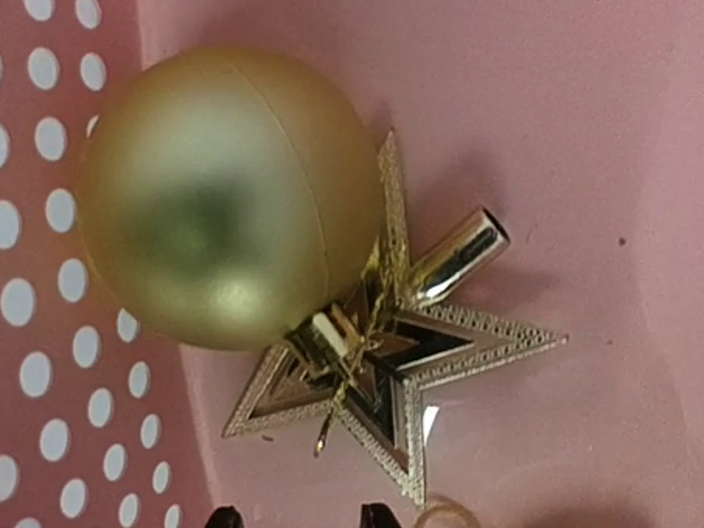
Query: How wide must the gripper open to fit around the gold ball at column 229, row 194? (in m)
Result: 0.057
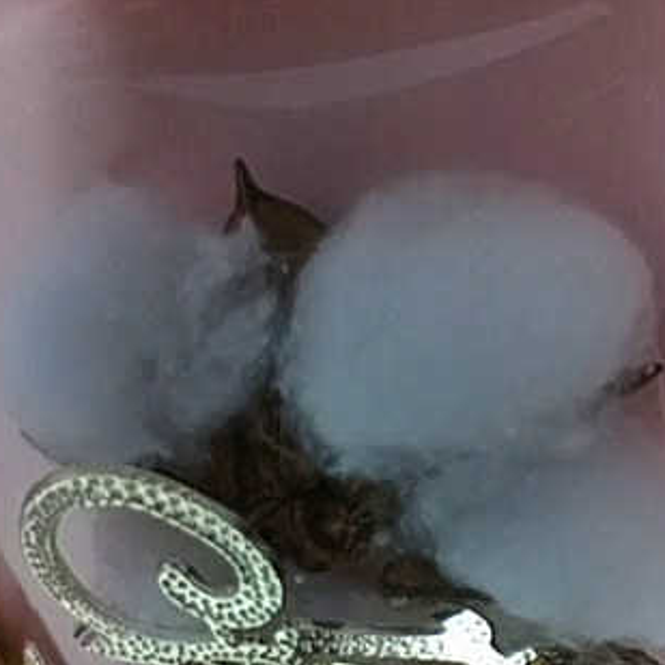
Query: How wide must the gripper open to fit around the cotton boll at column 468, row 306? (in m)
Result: 0.042
